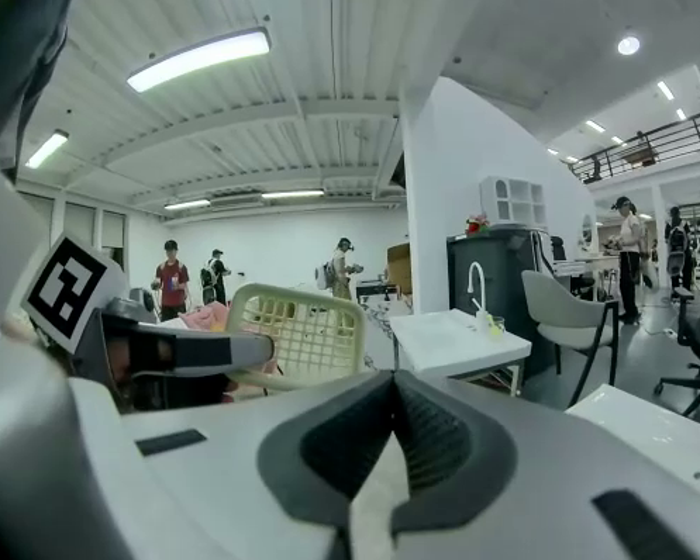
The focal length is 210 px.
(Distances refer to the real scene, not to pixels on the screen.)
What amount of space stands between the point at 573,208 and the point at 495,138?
6.442 feet

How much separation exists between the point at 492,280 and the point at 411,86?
174.9 centimetres

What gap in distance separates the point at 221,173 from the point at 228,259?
68.54 inches

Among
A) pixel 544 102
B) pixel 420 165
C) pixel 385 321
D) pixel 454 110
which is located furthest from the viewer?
pixel 544 102

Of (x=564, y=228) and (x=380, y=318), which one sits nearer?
(x=380, y=318)

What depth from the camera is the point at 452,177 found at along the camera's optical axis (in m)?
2.300

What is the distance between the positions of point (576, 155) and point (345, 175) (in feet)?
21.996

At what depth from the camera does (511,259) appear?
103.3cm

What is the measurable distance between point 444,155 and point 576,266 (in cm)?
224.5

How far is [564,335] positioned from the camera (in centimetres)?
69.8

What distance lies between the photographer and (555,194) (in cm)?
226.4

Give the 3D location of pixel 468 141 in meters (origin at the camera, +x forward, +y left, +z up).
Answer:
(2.264, -1.544, 1.924)

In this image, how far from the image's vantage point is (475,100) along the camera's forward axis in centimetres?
224.3

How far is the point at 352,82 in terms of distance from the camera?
1.613 meters

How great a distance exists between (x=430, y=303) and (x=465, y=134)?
8.184ft

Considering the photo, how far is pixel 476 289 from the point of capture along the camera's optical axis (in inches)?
48.68

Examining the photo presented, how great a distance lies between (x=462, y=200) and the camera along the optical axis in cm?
233.8

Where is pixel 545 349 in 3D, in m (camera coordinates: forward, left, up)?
(1.053, -1.326, -0.519)

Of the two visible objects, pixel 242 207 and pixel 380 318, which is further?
pixel 242 207

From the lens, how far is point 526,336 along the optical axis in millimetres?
1044

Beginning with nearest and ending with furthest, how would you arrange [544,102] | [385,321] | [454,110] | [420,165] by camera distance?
[420,165], [385,321], [454,110], [544,102]

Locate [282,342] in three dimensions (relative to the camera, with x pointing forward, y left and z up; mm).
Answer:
(190, 61, -56)

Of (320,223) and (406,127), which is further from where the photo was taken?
(320,223)
